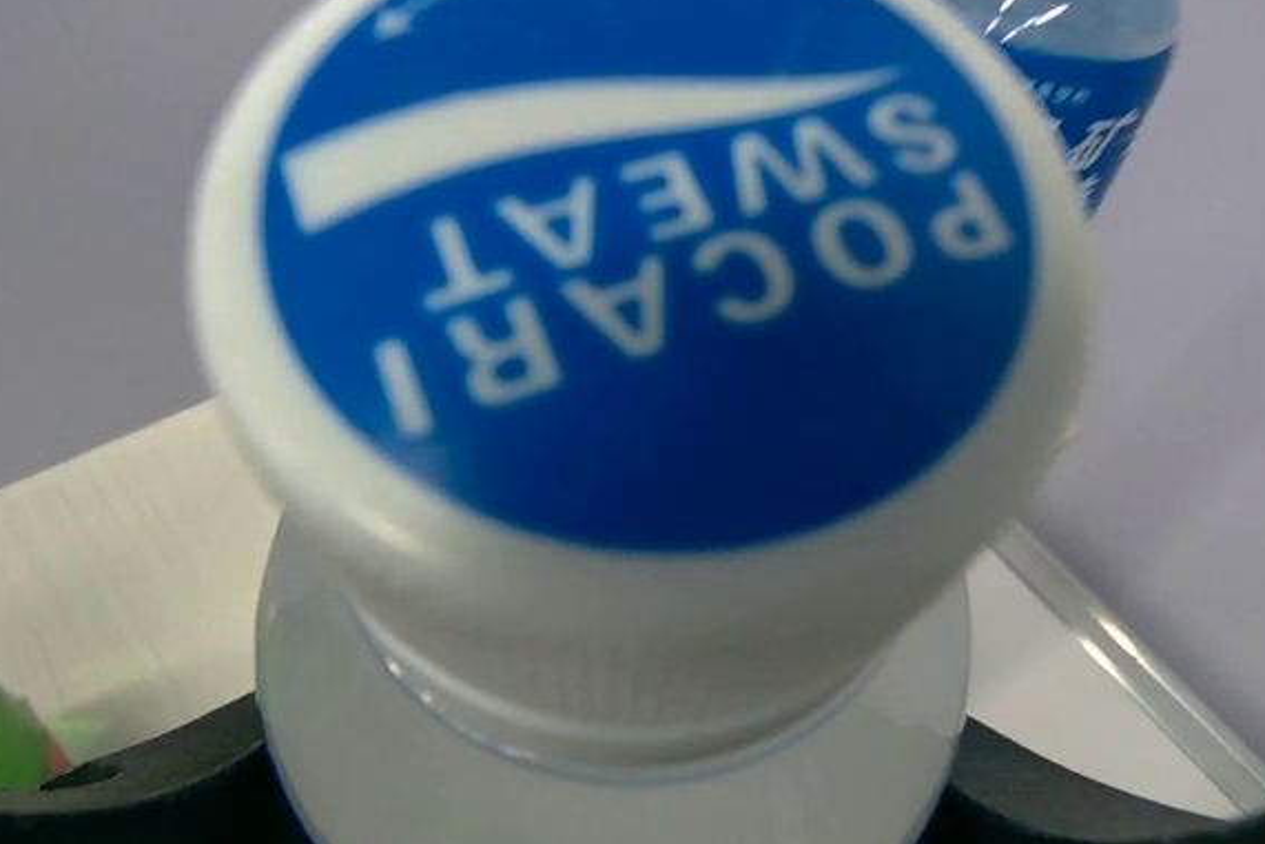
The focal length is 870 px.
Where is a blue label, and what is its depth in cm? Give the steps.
Location: (1097, 100)
Edges: (1086, 200), (1088, 60)
Apparent span = sqrt((1088 - 1086)^2 + (200 - 60)^2) = 140 px
Actual span ≈ 3.0 cm
Depth = focal length * actual span / apparent span = 870 * 3.0 / 140 = 18.6 cm
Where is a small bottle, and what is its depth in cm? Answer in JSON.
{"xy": [1093, 45], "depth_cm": 17.4}
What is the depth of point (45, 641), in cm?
24.9
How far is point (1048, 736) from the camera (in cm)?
64.4
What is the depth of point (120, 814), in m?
0.058
